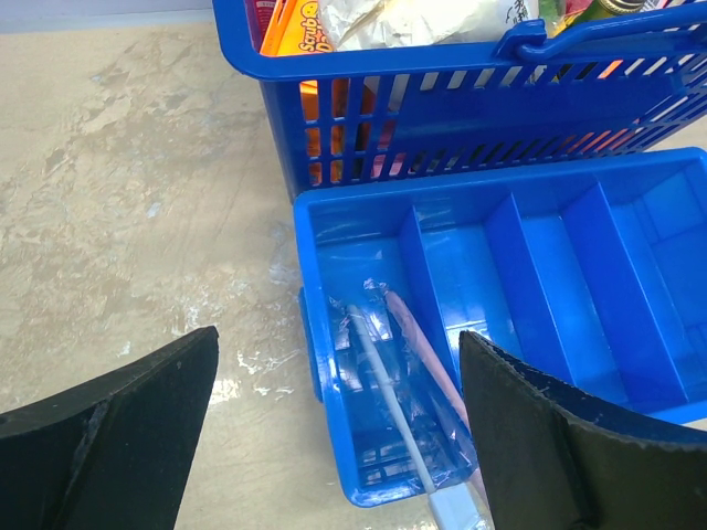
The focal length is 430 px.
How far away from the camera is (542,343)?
33.0cm

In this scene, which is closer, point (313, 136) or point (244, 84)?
point (313, 136)

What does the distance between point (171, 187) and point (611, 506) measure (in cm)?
38.5

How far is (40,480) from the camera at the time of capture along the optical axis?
6.5 centimetres

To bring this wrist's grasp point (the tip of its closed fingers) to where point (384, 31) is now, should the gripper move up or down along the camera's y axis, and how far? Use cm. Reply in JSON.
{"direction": "up", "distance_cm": 13.8}

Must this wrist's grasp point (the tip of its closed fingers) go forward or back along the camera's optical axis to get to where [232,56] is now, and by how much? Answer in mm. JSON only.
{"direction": "forward", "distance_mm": 37}

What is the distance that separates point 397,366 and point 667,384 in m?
0.204

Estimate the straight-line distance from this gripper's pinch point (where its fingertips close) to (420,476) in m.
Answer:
0.134

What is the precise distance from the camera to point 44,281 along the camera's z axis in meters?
0.333

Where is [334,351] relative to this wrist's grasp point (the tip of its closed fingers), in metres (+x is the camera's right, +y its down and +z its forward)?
(-0.008, 0.027, 0.118)

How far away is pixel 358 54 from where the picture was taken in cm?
19.6

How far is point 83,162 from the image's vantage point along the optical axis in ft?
1.212

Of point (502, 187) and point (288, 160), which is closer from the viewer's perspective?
point (288, 160)

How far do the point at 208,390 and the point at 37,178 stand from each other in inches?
13.23

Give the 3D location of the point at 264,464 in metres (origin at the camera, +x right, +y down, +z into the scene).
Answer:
(-0.070, 0.143, 0.313)

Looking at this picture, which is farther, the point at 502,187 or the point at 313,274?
the point at 502,187

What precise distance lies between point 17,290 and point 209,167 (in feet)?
0.583

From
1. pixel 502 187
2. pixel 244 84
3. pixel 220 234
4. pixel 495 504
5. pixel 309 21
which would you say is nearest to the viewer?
pixel 495 504

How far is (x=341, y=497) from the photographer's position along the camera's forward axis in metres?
0.312

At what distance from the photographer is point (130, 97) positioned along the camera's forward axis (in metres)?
0.396

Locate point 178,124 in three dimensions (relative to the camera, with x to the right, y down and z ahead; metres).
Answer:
(-0.168, -0.133, 0.394)

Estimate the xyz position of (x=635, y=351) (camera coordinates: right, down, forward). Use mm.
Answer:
(223, 67, 345)

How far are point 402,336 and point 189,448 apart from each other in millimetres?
242

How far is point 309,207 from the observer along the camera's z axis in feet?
0.964

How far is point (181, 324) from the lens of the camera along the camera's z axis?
337 millimetres

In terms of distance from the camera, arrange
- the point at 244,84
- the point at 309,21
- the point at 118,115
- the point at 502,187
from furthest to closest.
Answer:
the point at 244,84, the point at 118,115, the point at 502,187, the point at 309,21

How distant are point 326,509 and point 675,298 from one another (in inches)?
14.11
